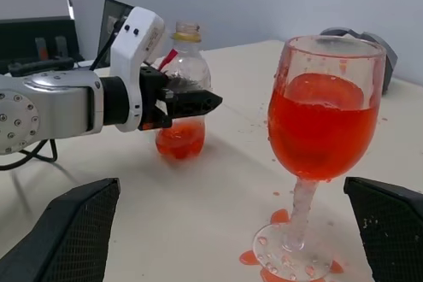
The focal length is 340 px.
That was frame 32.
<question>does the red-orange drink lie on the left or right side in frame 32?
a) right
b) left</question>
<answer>a)</answer>
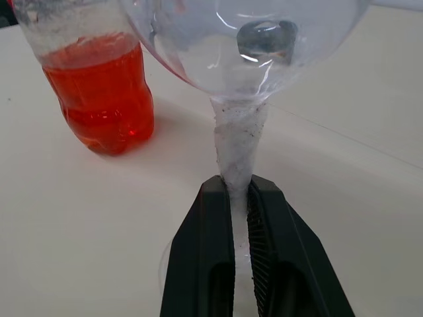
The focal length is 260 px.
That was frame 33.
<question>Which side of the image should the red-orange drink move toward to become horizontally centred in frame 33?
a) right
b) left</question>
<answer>a)</answer>
